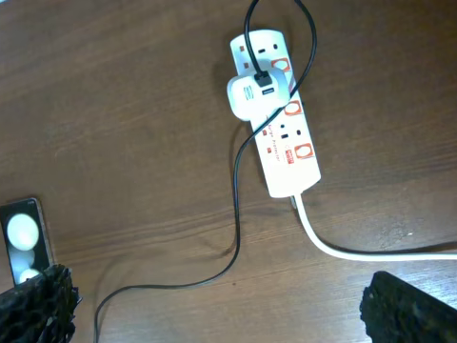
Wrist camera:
Input: Tool tip moves 60 cm along its heading. Still short of the white plug adapter seen at (256, 100) afterwards? True or false?
Output: False.
Input: Is the gripper to the left of the white plug adapter seen at (256, 100) in the image? True or false?
Output: True.
